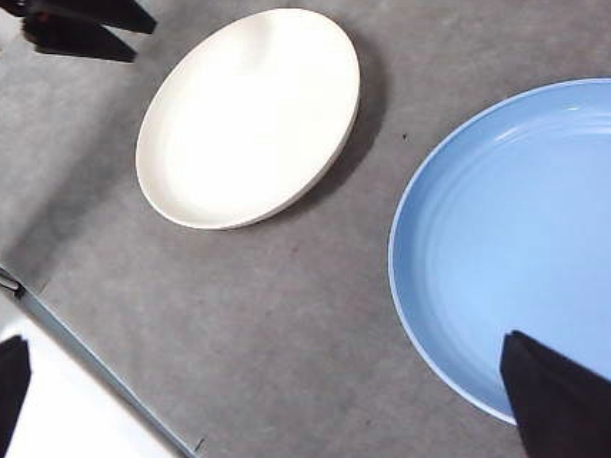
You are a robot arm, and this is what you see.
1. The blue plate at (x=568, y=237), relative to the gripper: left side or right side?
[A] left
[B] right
B
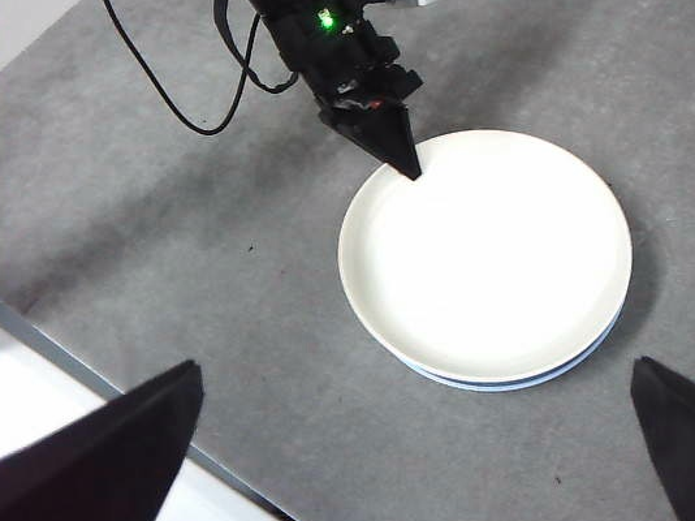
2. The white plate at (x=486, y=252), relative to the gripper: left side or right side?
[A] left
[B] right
B
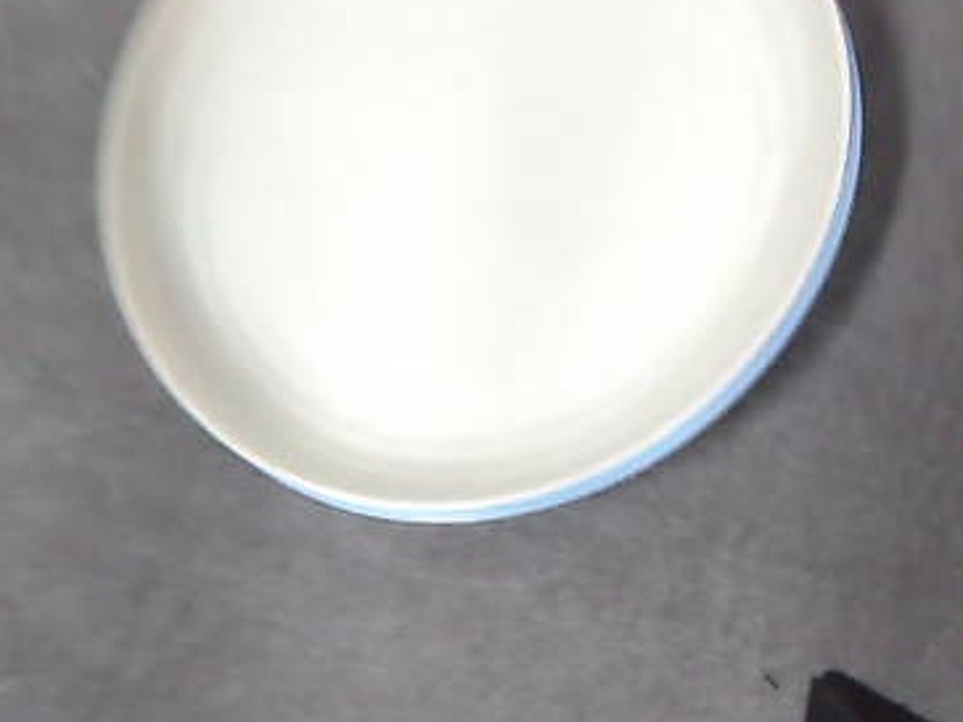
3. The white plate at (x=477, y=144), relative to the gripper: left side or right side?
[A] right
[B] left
A
